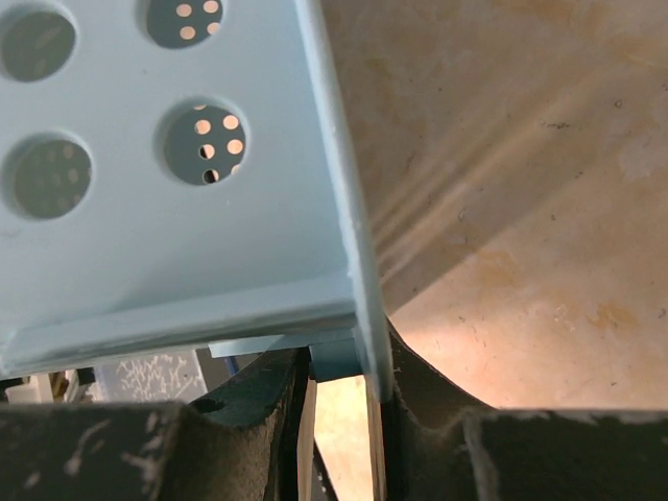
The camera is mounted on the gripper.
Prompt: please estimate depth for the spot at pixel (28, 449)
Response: 3.3 centimeters

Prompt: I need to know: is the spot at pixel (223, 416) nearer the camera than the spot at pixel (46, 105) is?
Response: Yes

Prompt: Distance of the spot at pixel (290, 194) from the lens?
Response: 9.1 centimeters

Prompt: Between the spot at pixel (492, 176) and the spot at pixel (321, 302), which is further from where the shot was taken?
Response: The spot at pixel (492, 176)

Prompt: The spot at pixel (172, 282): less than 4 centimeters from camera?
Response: No

